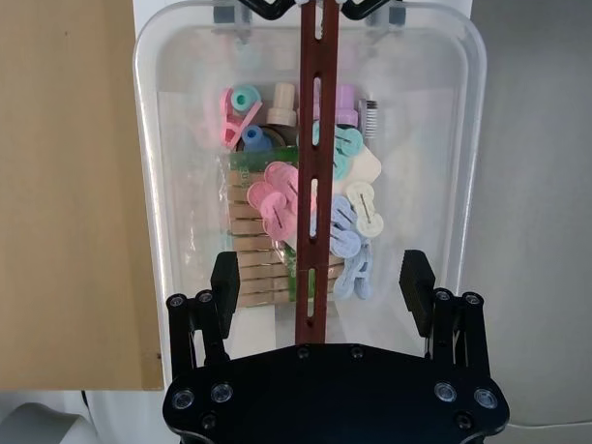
Q1. Please tell me the depth of the handle at (314, 165) as seen from the camera. Round it.
A1. 20 cm

Q2. Estimate how far the handle at (314, 165) lies from the point at (23, 305) in the physical scene. Round it.
A2. 42 cm

Q3. From the camera, how far is the point at (131, 226)? Round it.
A3. 42 cm

Q4. Would the point at (317, 310) be more than 43 cm from the camera in this shot? Return a boolean.
A4. False

Q5. Work out how far the point at (47, 345) is from the point at (317, 310). Round it.
A5. 40 cm

